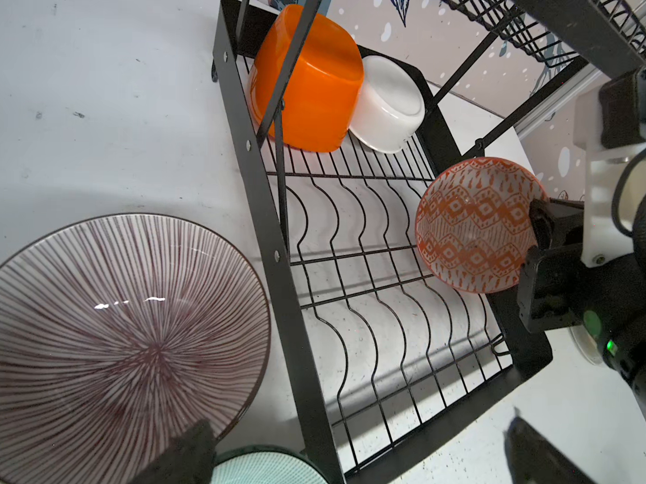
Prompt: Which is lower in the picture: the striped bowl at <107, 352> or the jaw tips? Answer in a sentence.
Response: In the picture, the jaw tips appear lower than the striped bowl at <107, 352>.

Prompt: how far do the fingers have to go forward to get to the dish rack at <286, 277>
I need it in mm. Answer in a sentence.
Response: Counting only the direction the gripper points, the dish rack at <286, 277> is ahead of the jaw tips by 131 mm.

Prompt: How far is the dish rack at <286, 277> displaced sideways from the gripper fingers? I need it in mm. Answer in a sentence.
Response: Taken left-right from the claw, the dish rack at <286, 277> is located 50 mm left.

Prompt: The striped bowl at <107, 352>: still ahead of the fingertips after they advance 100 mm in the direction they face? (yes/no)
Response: no

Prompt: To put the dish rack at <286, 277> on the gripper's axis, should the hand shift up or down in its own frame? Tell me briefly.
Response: Shift down.

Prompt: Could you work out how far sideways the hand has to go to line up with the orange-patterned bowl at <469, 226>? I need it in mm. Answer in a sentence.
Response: The off-center distance of the orange-patterned bowl at <469, 226> from the gripper centerline is 114 mm right.

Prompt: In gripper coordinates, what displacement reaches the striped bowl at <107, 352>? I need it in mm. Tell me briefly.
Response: Move 133 mm left, 25 mm down and 63 mm forward.

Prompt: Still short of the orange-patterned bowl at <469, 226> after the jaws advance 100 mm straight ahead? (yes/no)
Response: yes

